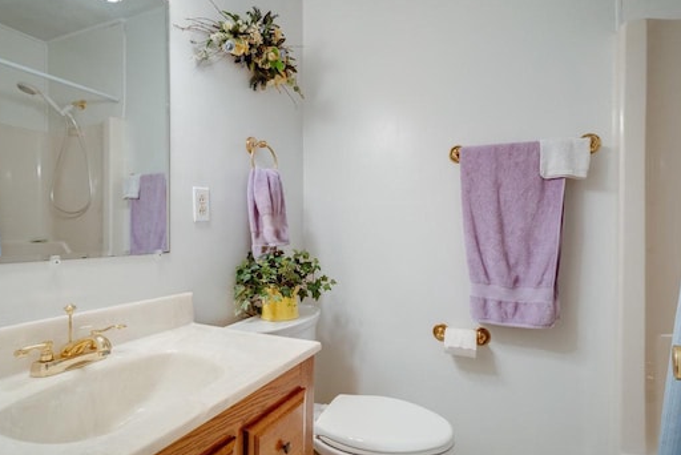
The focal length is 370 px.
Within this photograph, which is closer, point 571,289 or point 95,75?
point 95,75

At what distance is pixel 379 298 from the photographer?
1.76m

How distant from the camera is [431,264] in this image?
1660 mm

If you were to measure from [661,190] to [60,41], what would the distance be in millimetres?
1936

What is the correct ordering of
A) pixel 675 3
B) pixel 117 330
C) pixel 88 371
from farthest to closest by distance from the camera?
pixel 675 3 → pixel 117 330 → pixel 88 371

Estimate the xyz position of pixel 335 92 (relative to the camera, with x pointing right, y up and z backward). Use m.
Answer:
(-0.02, 0.67, -1.85)

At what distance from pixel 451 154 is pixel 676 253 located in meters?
0.87

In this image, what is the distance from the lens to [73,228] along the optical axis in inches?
38.2

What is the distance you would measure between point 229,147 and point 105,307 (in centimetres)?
73

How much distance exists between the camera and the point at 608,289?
4.60 ft

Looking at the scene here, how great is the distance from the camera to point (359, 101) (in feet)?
5.88

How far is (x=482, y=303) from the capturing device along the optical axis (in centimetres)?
149

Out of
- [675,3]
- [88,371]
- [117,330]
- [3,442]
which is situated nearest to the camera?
[3,442]

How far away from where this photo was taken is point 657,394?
1.32 meters

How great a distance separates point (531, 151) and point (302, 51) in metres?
1.21

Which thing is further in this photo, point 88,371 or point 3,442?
point 88,371

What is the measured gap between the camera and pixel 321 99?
1.88 m

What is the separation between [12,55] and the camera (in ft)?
2.84

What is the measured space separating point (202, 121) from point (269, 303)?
2.33ft

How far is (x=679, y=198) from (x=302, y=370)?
1.44m

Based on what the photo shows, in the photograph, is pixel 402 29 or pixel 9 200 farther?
pixel 402 29

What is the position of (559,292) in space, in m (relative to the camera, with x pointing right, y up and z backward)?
(0.86, -0.25, -1.46)

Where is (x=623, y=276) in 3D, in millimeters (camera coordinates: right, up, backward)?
(1006, -172, -1324)
